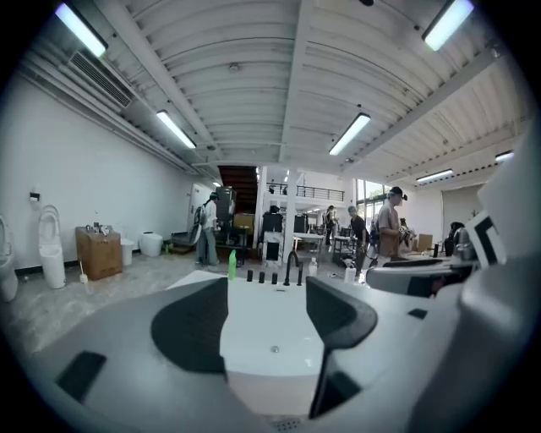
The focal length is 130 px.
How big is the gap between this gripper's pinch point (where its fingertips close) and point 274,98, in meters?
2.244

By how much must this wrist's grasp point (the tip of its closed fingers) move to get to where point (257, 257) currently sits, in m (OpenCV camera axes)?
(-0.331, 1.010, 3.075)

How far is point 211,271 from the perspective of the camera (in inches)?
88.87

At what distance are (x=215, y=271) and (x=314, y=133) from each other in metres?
3.344

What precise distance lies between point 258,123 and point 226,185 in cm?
251.7

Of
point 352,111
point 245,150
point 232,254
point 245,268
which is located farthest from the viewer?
point 245,150

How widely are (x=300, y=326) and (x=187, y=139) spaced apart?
3044 mm

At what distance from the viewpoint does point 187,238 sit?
145.77 inches

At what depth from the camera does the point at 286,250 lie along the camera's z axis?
317.6cm

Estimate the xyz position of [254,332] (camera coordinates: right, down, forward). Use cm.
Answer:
(-7.1, 52.0, 44.8)

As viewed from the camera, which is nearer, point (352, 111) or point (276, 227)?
point (352, 111)

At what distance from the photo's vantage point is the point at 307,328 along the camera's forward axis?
19.27 inches

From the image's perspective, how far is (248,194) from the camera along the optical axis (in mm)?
4259

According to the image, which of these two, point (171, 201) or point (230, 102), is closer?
point (230, 102)

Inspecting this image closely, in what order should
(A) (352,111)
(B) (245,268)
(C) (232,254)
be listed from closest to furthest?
(C) (232,254) → (A) (352,111) → (B) (245,268)

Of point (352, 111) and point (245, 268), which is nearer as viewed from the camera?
point (352, 111)

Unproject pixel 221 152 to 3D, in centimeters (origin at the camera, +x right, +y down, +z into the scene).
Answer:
(-128.0, -170.7, 306.9)

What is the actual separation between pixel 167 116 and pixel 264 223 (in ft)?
10.123

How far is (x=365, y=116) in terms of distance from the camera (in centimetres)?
118.5

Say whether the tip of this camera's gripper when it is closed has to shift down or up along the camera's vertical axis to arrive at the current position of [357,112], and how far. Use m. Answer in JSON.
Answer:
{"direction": "up", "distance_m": 1.686}

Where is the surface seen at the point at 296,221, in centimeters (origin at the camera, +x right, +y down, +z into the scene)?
(75.1, 15.8, 356.4)

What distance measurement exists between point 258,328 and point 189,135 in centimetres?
338.3

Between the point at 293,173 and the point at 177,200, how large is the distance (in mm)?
3661

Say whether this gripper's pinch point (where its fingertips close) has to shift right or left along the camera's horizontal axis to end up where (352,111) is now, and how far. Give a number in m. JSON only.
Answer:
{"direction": "right", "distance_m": 1.270}

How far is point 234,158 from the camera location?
10.569 feet

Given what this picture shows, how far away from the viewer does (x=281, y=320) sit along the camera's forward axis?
0.552 metres

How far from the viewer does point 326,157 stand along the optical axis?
3.033m
